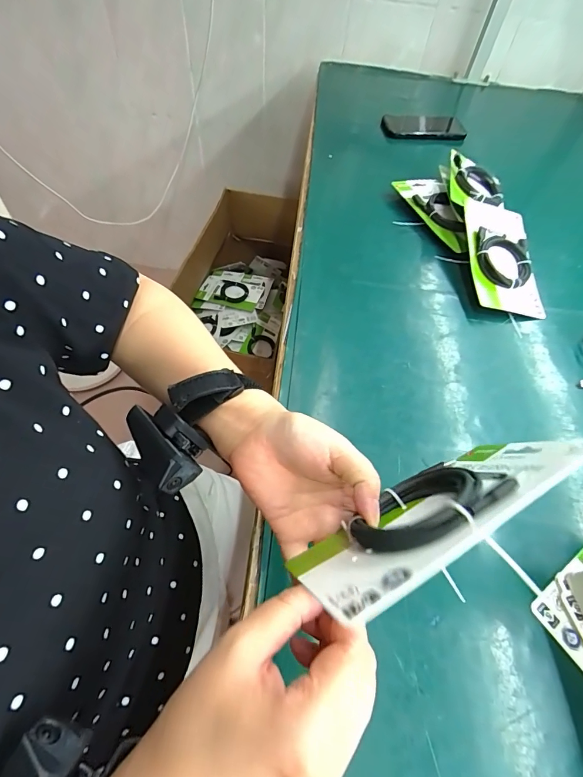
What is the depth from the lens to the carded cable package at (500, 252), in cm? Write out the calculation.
Edge pixels: (470, 199), (543, 319)
Physical size across the view ≈ 19.3 cm
Apparent size = √((543 - 470)² + (319 - 199)²) = 140 px
Focal length ≈ 380 px
Distance = focal length × physical size / apparent size = 380 × 19.3 / 140 = 52.4 cm
